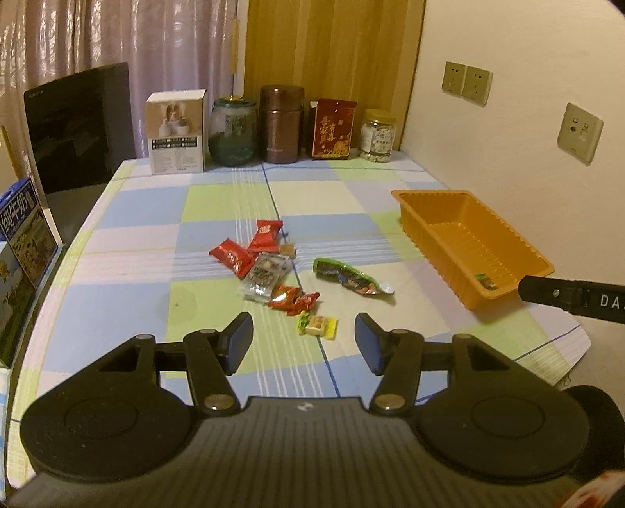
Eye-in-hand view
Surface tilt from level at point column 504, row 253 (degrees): 77
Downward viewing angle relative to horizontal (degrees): 39
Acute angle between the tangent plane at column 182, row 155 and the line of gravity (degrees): 0
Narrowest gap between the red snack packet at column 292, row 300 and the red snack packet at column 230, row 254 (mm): 51
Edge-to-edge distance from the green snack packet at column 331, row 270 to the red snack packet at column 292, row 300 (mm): 28
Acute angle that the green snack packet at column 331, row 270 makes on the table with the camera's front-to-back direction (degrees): 73
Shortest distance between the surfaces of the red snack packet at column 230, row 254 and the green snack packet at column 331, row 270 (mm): 82
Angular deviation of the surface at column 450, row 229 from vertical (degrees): 87
